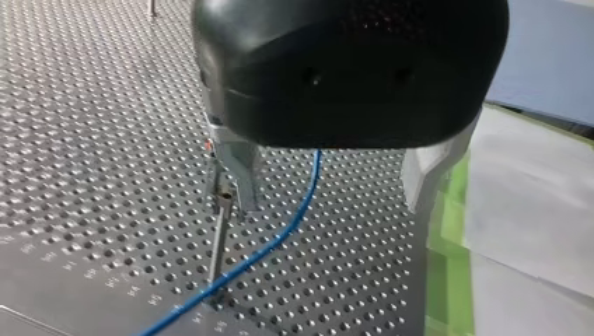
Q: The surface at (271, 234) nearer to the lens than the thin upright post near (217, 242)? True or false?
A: false
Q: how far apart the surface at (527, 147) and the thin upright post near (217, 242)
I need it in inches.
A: approximately 24.8 inches
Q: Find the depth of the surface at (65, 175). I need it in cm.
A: approximately 44.2 centimetres
